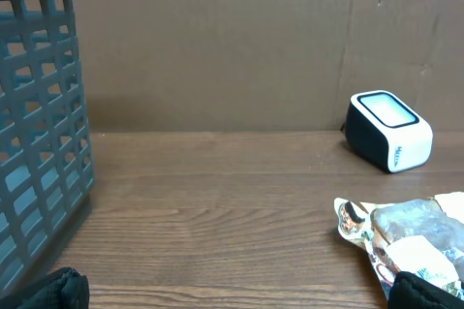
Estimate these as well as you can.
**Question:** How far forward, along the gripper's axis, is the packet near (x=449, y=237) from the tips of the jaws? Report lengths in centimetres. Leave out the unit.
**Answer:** 17.4

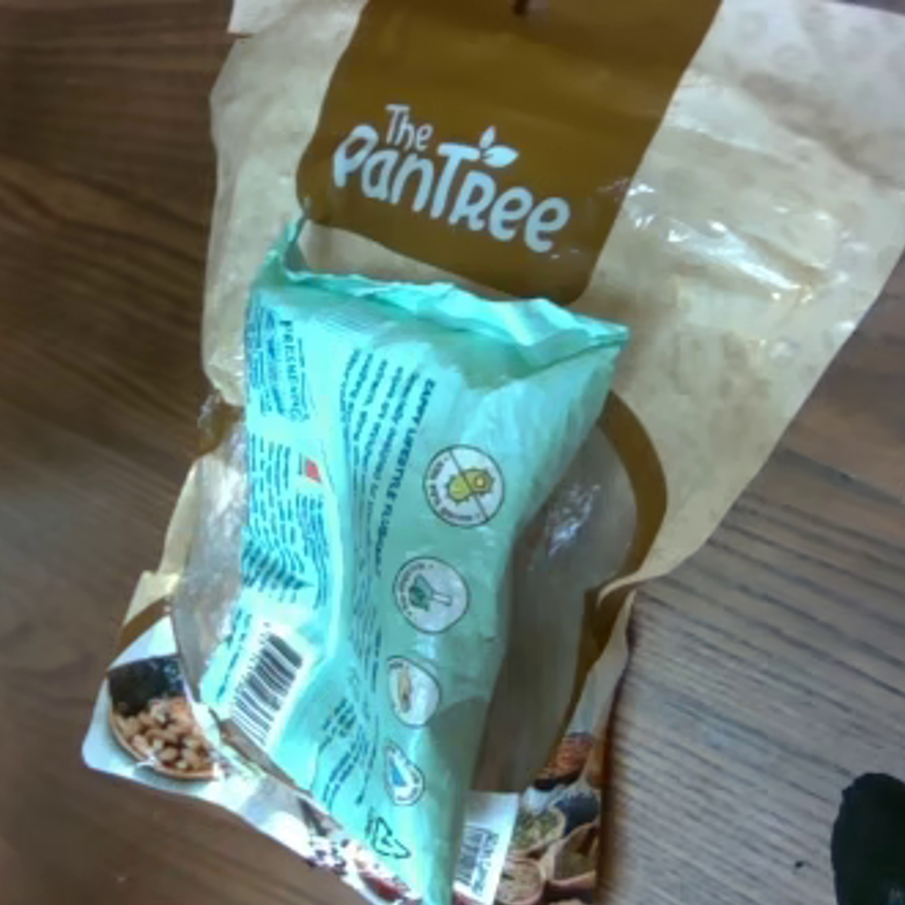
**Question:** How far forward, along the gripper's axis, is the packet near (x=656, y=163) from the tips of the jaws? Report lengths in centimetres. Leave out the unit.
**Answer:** 8.9

